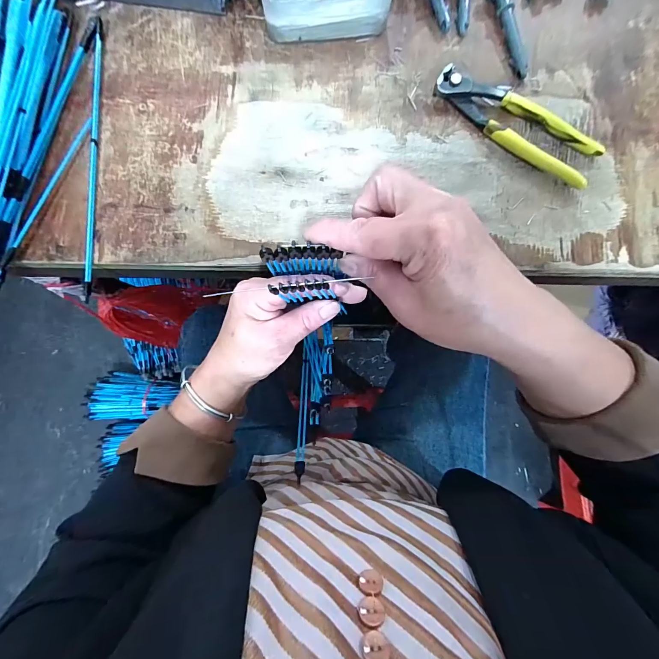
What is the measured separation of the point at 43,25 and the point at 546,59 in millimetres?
460

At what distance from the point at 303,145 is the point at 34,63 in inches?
9.23

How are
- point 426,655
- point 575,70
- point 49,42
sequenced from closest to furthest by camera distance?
point 426,655 < point 49,42 < point 575,70

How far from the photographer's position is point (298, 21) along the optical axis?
1.000 ft

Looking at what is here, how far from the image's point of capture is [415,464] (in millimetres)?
412

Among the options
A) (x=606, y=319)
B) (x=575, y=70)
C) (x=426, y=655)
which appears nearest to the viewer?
(x=426, y=655)

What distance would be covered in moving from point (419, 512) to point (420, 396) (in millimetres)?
250

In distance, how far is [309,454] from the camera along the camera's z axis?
375mm

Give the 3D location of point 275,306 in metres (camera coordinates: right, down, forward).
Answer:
(-0.038, -0.016, 0.237)

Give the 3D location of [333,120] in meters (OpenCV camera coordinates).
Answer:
(0.004, -0.198, 0.313)

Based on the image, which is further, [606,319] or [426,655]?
[606,319]

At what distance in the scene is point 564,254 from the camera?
0.30m

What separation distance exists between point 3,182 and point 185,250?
152 mm

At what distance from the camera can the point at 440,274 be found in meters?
0.15

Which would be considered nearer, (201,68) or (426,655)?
(426,655)

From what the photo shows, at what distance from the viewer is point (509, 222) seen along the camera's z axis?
1.011 feet

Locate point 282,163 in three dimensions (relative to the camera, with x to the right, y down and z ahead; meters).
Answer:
(-0.044, -0.154, 0.307)

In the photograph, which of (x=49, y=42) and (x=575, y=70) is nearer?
(x=49, y=42)

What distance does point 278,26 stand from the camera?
0.996 ft

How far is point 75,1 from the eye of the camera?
12.38 inches

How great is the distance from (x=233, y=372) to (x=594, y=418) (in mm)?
228

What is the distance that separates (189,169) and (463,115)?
26.3 centimetres

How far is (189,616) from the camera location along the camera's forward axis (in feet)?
0.50
